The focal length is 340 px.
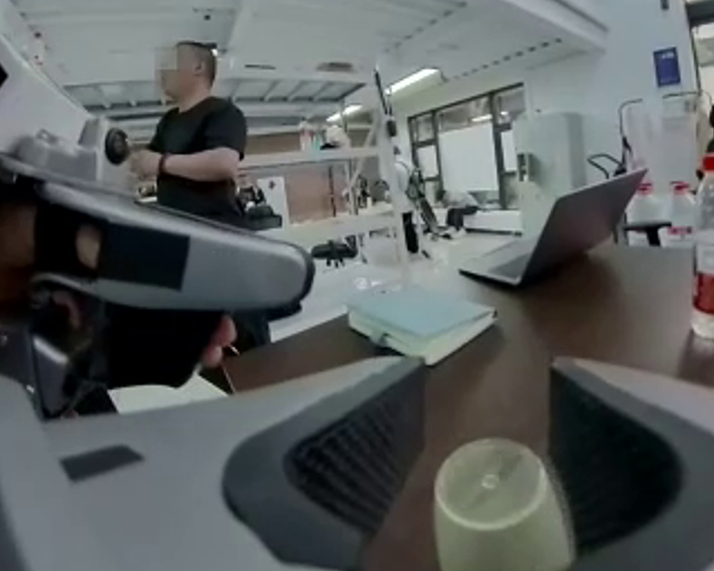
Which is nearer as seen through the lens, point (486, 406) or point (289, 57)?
point (486, 406)

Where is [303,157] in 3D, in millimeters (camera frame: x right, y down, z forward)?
(-296, -622, 1686)

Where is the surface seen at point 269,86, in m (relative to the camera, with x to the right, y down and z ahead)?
(-0.594, -1.133, 1.869)

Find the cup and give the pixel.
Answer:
(498, 531)

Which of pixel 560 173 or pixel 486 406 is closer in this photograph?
pixel 486 406

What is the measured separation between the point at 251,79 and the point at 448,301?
1655 millimetres

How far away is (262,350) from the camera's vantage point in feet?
1.939

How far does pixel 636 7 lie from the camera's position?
1.975 meters

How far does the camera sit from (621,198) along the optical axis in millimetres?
481

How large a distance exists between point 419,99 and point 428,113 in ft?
0.991

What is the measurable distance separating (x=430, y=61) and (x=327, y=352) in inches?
183.27

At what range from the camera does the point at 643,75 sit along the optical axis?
88.68 inches

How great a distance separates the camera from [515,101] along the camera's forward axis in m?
4.096

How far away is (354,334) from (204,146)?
3.128 ft

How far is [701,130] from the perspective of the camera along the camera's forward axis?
5.816 ft

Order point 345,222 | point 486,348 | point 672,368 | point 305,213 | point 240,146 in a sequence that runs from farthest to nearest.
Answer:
point 305,213
point 345,222
point 240,146
point 486,348
point 672,368

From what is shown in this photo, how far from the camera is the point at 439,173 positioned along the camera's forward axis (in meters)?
5.707

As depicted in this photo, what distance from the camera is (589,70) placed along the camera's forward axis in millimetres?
2794
